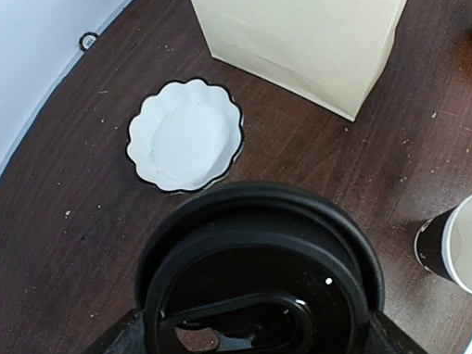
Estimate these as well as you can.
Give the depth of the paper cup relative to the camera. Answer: 28.3cm from the camera.
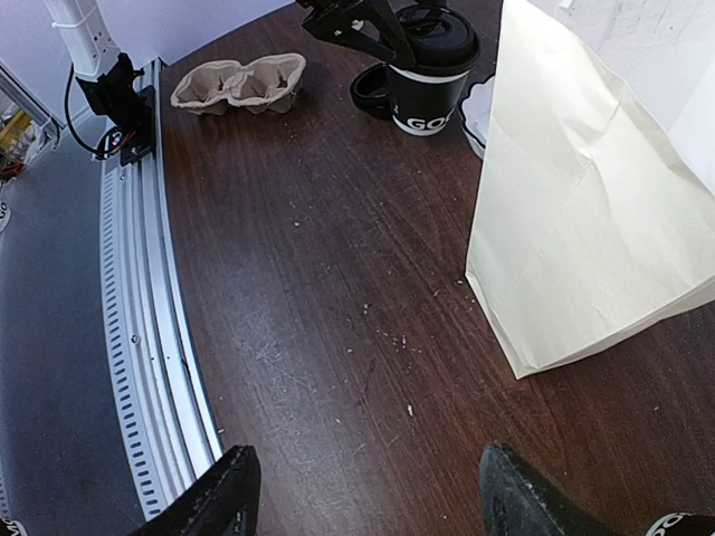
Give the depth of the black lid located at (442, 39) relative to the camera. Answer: 26.7cm from the camera.
